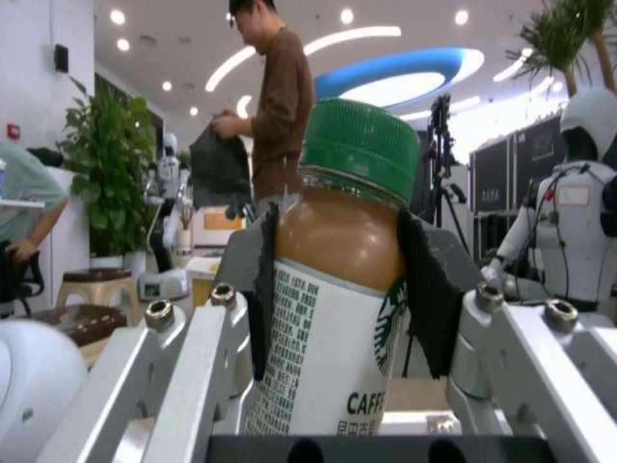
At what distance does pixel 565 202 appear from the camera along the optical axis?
1.146 metres

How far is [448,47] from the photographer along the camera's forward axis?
3.956 m

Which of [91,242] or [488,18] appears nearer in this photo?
[91,242]

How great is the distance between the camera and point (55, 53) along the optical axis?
2.192m

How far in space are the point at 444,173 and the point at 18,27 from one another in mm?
2774

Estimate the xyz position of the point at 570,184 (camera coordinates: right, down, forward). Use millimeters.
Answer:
(961, -126, 1145)

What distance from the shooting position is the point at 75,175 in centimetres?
208.0

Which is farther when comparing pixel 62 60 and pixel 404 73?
pixel 404 73

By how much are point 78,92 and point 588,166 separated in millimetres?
3111

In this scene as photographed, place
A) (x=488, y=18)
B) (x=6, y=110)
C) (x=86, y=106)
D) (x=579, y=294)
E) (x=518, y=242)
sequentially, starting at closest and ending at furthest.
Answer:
(x=579, y=294)
(x=518, y=242)
(x=6, y=110)
(x=86, y=106)
(x=488, y=18)

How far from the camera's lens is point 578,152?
1.195m

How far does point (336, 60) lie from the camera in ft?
13.425

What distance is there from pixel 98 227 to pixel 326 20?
2791mm

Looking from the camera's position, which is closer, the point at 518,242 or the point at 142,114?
the point at 518,242

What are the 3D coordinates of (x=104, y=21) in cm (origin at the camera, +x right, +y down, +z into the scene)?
(-205.5, -157.3, 311.9)

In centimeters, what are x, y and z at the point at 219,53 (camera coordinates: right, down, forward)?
(-104.7, -154.8, 363.8)

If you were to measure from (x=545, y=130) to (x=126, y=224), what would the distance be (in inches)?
133.37

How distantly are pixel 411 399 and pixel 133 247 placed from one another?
2.126 m

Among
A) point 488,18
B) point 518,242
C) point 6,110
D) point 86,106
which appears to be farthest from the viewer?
point 488,18

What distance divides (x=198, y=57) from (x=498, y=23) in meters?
3.518

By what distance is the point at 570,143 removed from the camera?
48.34 inches

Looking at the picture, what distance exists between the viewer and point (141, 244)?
8.162ft

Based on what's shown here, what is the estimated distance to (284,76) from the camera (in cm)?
135.5
